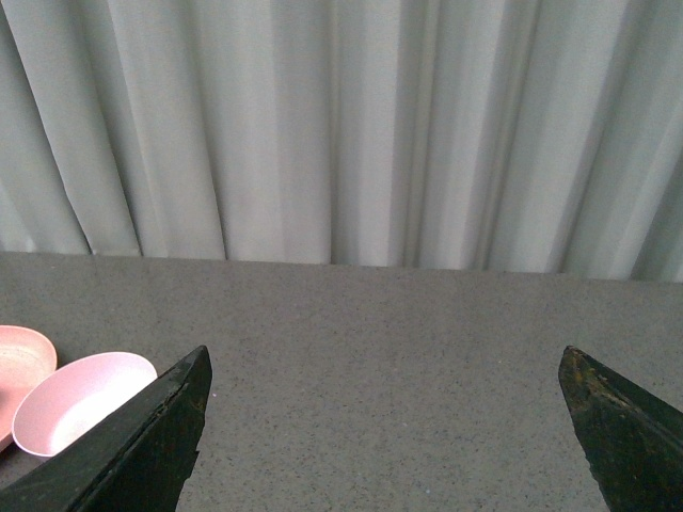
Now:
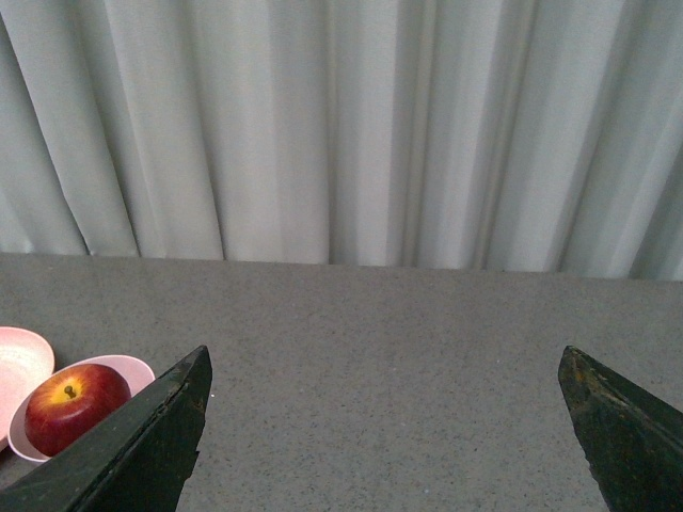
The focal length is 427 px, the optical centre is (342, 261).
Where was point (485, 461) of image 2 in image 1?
[486, 461]
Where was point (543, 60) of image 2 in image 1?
[546, 61]
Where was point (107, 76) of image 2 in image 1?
[110, 75]
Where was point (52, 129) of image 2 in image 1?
[55, 128]
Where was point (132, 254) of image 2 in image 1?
[134, 253]
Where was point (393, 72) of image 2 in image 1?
[395, 72]
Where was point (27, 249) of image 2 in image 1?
[29, 247]
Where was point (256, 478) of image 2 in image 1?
[258, 477]
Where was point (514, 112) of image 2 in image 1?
[517, 113]
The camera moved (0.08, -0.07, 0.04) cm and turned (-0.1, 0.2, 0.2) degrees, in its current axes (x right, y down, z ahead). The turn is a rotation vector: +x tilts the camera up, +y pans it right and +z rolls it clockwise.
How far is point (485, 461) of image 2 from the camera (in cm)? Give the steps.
Same point in image 1: (486, 461)
Lens distortion: small
Without the rotation = (486, 461) rotated by (0.1, -0.2, -0.2) degrees = (485, 459)
Parallax in y = 459 - 461 = -2 px, too small to triangulate
Depth by eye: about 39.3 cm
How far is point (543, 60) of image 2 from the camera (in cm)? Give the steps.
Same point in image 1: (546, 61)
Lens distortion: small
Without the rotation = (546, 61) rotated by (0.1, -0.2, -0.2) degrees = (544, 60)
Parallax in x = 544 - 543 = 1 px, too small to triangulate
Depth by eye: about 56.1 cm
